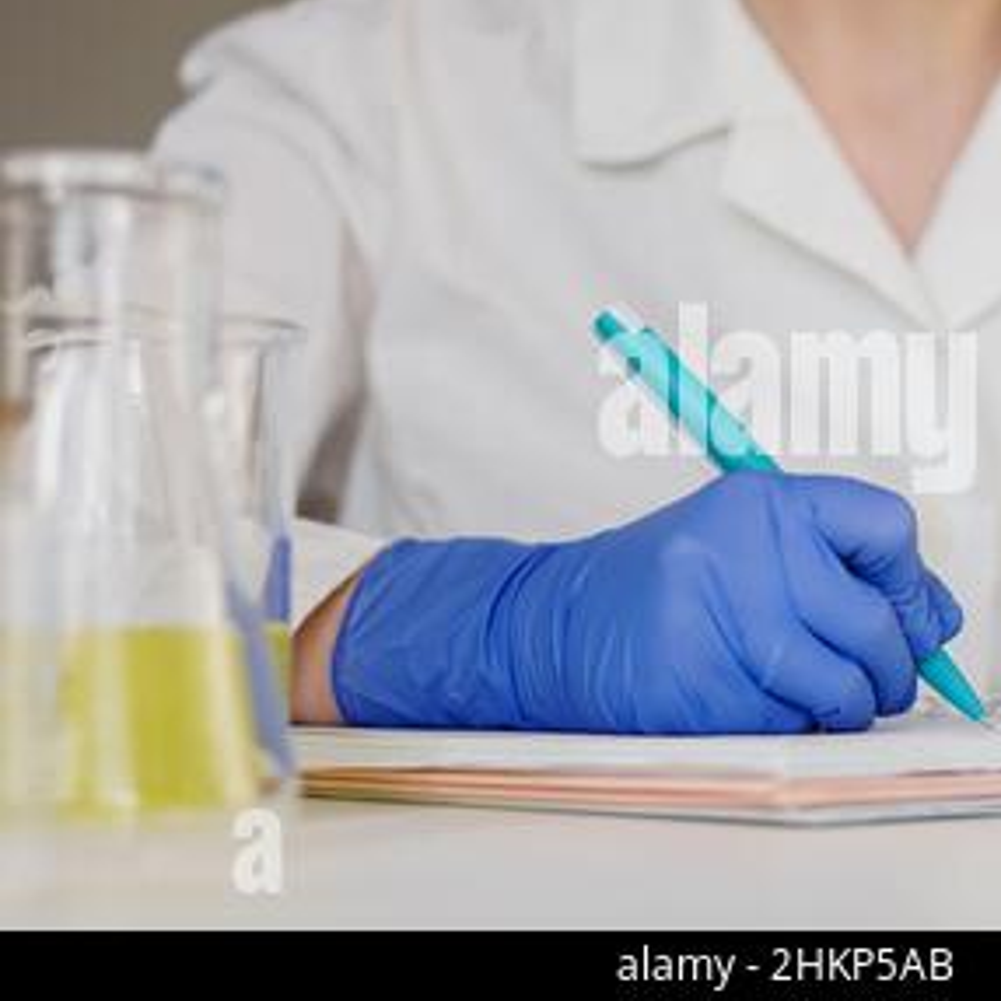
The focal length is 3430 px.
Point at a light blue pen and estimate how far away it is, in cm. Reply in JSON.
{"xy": [740, 456], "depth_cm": 83.5}
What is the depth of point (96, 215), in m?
0.600
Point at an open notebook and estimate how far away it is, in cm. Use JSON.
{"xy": [817, 764], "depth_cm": 70.6}
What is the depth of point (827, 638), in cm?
81.1
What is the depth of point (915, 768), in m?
0.719
